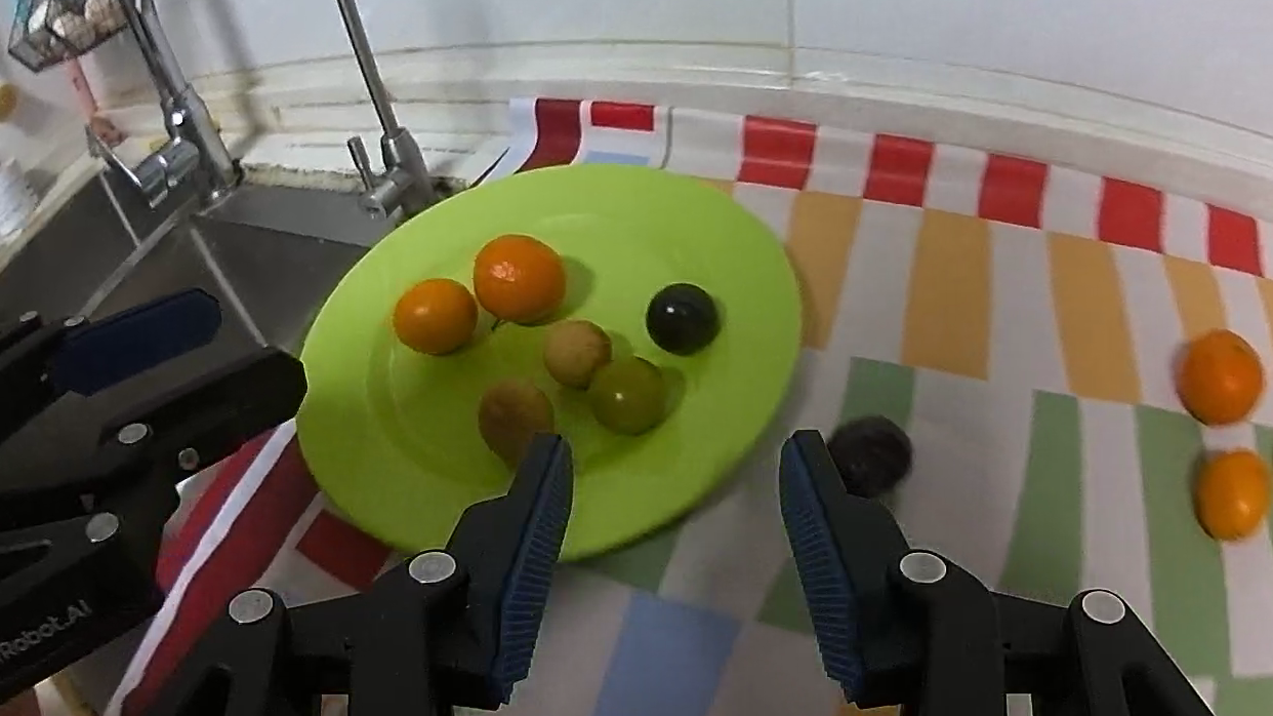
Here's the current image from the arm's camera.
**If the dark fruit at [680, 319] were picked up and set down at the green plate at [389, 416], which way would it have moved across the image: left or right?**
left

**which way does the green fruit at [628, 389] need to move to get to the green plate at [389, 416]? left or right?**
left

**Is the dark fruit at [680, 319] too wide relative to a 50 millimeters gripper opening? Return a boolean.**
false

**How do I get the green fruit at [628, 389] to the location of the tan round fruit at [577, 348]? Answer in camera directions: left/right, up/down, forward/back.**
left 20 millimeters; up 13 millimeters; forward 15 millimeters

